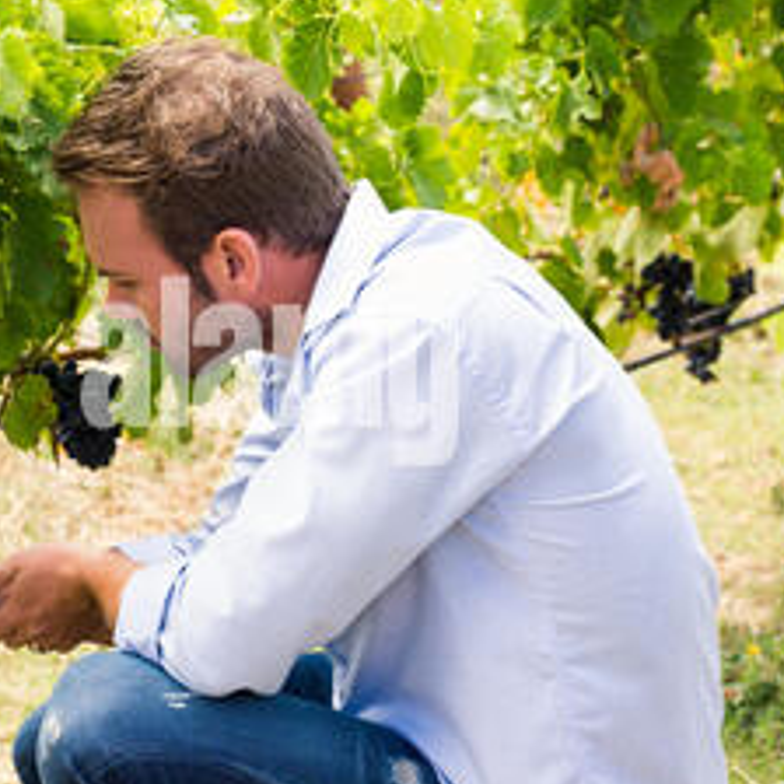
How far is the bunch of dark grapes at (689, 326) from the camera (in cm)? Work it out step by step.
Endpoints: (691, 262), (691, 376)
Real size: about 18.6 cm
Apparent size = 376 - 262 = 114 px
Focal length: about 2010 px
Distance from the camera = focal length * real size / apparent size = 2010 * 18.6 / 114 = 327.9 cm
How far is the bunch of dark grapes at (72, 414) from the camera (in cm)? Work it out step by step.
Endpoints: (78, 361), (78, 466)
Real size: about 12.8 cm
Apparent size = 466 - 361 = 105 px
Distance from the camera = focal length * real size / apparent size = 2010 * 12.8 / 105 = 245.0 cm
